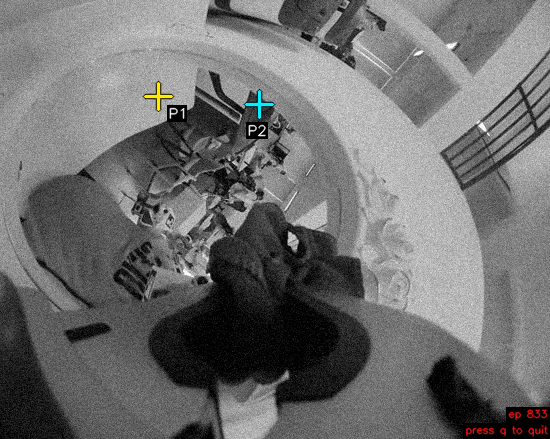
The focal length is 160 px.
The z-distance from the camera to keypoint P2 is eight hundred ten millimetres.
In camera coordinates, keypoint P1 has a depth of four hundred eighty-nine millimetres.
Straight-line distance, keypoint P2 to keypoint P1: five hundred fifty-eight millimetres.
